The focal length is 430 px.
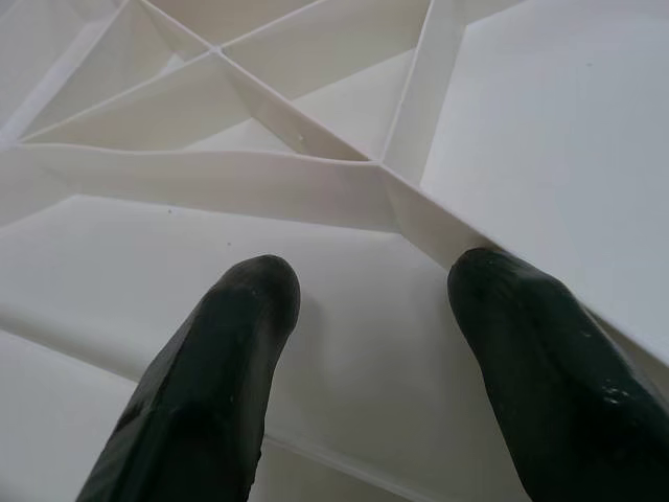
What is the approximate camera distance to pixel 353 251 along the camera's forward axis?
126 millimetres

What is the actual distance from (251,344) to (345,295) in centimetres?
5.5

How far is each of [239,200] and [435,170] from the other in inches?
2.52

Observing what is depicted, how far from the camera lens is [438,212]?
106 millimetres

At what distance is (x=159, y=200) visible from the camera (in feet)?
0.521

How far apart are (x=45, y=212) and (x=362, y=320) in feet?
0.495

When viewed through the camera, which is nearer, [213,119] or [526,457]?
[526,457]

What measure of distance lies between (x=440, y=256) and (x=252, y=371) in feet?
0.209

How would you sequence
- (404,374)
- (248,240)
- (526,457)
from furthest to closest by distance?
(248,240)
(404,374)
(526,457)

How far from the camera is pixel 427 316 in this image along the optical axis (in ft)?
0.361

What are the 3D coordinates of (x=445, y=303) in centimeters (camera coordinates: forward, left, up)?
(10.9, -2.7, -1.4)

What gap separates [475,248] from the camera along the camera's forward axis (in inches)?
3.72

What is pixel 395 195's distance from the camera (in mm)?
113

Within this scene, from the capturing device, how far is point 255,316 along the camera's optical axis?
0.072m

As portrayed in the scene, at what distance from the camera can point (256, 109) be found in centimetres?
16.3

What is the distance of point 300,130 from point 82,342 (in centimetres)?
10.0

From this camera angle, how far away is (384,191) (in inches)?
4.49

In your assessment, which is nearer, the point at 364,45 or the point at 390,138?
the point at 390,138

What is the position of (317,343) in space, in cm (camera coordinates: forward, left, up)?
(11.4, 0.6, -2.6)

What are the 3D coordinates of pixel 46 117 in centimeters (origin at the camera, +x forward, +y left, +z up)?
(17.6, 12.4, 5.5)

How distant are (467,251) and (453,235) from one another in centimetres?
1.2

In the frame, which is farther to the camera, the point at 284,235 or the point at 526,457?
the point at 284,235

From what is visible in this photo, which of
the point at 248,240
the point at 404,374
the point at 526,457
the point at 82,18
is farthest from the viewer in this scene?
the point at 82,18
